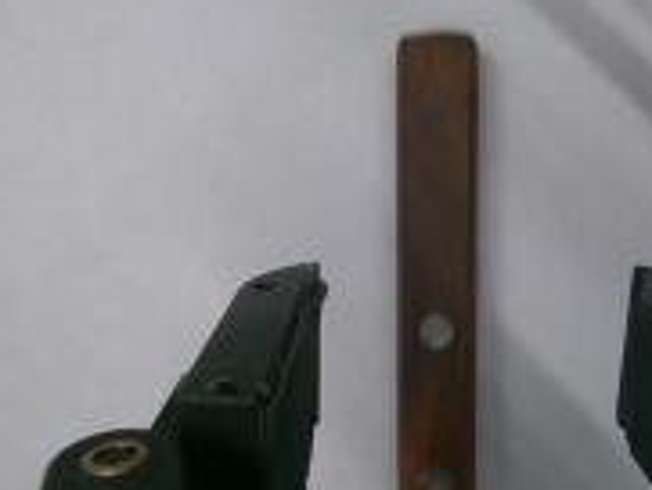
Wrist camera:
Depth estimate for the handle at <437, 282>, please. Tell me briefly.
Maybe 14 cm.
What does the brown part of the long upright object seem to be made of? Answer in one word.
Wood
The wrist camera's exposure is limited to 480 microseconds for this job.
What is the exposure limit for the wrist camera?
480 microseconds
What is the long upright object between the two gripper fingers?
It looks like a brown handle with round metal rivets, probably belonging to a knife or another utensil.
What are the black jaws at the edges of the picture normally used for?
They are normally used for gripping and picking up objects.
